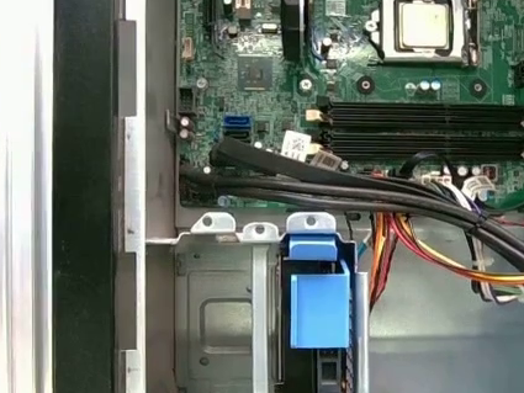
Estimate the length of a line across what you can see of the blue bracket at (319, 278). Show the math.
True span: about 4.0 cm
Endpoints: (319, 234), (319, 348)
Apparent span = 348 - 234 = 114 px
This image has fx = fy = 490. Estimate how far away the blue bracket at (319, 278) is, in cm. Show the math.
Depth = focal length * true span / apparent span = 490 * 4.0 / 114 = 17.2 cm
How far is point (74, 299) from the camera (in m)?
0.150
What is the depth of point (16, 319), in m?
0.319
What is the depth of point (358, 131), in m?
0.310
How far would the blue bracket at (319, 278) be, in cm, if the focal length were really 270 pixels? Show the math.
Depth = focal length * true span / apparent span = 270 * 4.0 / 114 = 9.5 cm
